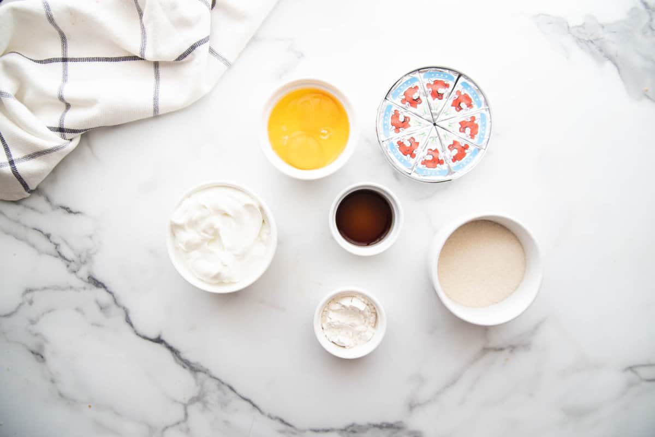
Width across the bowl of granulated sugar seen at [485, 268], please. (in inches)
4.1 inches

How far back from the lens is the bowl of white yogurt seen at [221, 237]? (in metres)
0.440 metres

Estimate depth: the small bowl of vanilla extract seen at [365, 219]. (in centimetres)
47.0 centimetres

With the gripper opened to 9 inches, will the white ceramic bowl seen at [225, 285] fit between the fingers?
Yes

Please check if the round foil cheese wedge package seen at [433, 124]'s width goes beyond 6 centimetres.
Yes

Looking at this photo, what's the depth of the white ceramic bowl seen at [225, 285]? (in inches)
17.5 inches

